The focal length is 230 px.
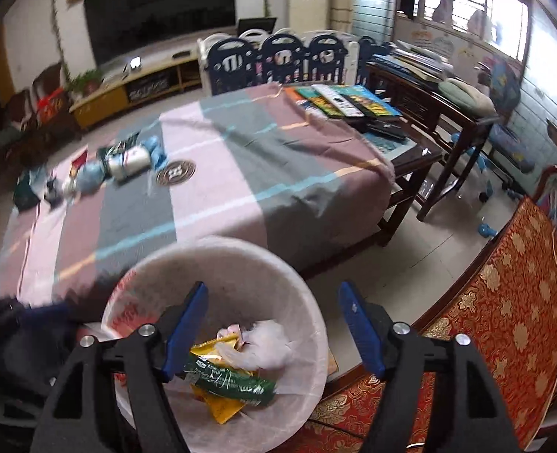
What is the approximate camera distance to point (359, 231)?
461 mm

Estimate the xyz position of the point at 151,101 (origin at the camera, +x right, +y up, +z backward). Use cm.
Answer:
(-137.3, 135.0, -194.0)

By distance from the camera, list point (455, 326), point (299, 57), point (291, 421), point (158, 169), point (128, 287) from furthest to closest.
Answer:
point (299, 57)
point (158, 169)
point (455, 326)
point (128, 287)
point (291, 421)

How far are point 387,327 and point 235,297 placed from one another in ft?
1.08

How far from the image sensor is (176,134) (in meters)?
0.50

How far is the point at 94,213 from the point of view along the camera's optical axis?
34.7 centimetres

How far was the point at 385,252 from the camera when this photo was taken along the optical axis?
817 mm

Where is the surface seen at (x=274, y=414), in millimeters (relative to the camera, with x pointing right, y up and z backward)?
(-4, -220, -202)

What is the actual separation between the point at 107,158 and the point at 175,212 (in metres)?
0.27

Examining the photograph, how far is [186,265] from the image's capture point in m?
0.30

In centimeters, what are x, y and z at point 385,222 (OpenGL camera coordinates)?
(39.3, 1.4, -78.3)

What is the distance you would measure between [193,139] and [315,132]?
279 millimetres

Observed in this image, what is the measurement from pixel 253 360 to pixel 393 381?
27.7cm

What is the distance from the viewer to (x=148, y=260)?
0.905 ft

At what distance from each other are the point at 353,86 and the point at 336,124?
0.34m

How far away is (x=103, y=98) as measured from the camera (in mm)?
1509

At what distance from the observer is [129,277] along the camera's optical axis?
0.26 metres

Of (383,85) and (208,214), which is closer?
(208,214)

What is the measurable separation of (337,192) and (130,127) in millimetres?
643

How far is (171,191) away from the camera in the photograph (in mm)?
372

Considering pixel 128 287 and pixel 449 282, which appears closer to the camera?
pixel 128 287

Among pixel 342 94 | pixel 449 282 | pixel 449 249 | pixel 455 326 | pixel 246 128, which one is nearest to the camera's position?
pixel 455 326

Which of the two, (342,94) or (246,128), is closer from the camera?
(246,128)
